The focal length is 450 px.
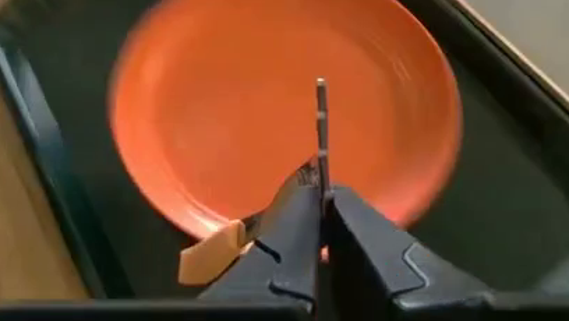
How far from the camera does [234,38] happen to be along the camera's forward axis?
1.217ft

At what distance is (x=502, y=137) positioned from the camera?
0.37 metres

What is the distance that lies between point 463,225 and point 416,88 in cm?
10.9

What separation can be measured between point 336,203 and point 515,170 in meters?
0.31

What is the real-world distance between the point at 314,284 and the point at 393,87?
32.3cm

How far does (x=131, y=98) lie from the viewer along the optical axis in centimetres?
32.4

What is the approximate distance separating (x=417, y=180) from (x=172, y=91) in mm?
194

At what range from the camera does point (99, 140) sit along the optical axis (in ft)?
1.12

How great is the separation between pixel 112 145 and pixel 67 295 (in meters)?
0.11

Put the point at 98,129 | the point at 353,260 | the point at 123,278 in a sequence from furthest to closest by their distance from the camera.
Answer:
the point at 98,129
the point at 123,278
the point at 353,260

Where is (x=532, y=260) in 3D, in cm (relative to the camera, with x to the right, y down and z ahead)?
(17.6, 7.1, 32.8)

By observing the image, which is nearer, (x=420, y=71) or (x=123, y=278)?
(x=123, y=278)

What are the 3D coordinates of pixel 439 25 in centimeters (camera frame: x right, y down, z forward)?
(14.0, -12.1, 40.0)

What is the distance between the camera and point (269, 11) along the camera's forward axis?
376 mm

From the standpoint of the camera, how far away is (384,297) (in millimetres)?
63

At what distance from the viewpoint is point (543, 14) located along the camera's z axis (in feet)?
5.25

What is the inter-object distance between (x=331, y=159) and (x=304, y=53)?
3.88 inches

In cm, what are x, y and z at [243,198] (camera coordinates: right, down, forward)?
(-2.9, 2.7, 32.5)

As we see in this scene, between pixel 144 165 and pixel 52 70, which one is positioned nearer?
pixel 144 165

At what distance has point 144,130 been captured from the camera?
1.076 feet

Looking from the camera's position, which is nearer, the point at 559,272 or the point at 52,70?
the point at 559,272

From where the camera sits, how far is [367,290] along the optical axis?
0.230 feet

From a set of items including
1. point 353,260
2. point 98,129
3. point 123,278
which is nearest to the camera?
point 353,260
